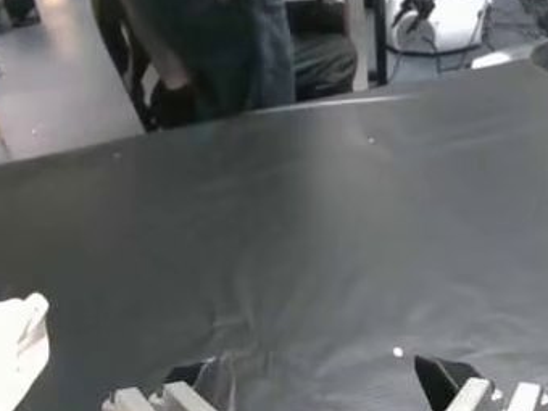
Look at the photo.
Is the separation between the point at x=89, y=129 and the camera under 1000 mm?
no
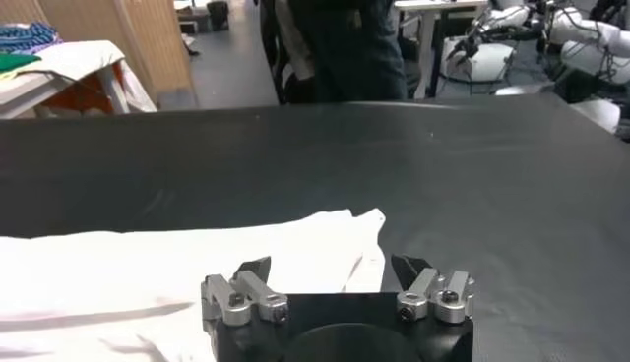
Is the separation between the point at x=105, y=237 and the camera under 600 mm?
yes
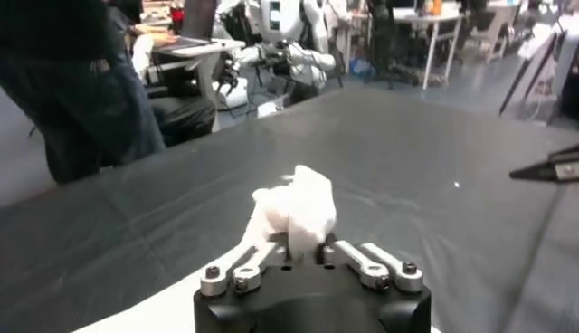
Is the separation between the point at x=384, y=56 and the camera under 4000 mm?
yes
